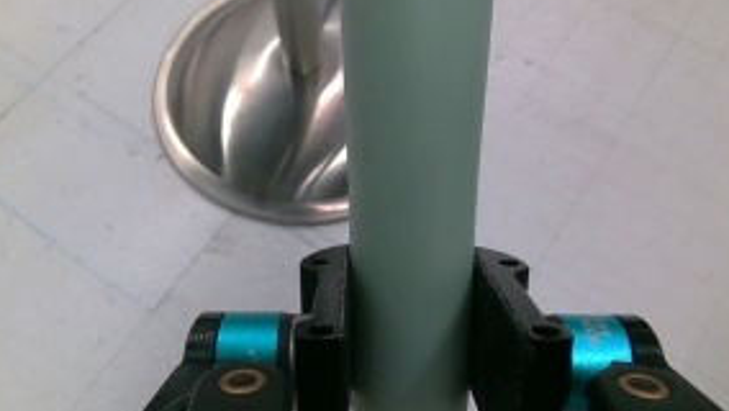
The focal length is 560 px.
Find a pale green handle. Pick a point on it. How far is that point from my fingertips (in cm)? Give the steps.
Where the fingertips would meet: at (401, 304), depth ~ 11.4 cm
Pale green handle: at (417, 1), depth ~ 7.7 cm
Ahead = object depth - fingertip depth = 7.7 - 11.4 = -3.7 cm
Right of the fingertips ~ -0.1 cm
Down from the fingertips ~ -4.4 cm
Straight-line distance = sqrt(ahead**2 + right**2 + down**2) = sqrt((-3.7)**2 + (-0.1)**2 + (-4.4)**2) = 5.7 cm
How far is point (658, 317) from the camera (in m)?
0.236
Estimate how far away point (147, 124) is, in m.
0.268
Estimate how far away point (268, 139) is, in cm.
25.7
